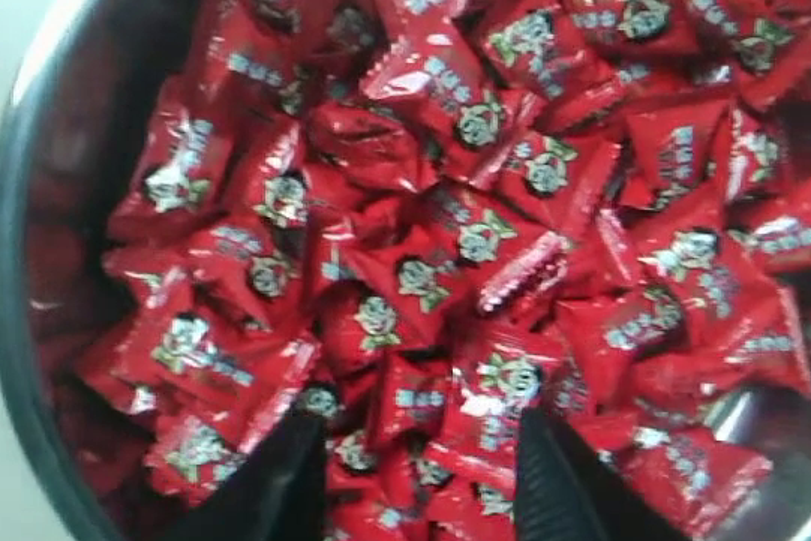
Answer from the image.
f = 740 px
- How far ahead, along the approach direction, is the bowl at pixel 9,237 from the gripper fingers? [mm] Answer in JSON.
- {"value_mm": 63}
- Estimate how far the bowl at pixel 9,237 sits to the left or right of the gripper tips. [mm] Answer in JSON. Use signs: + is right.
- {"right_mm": -95}
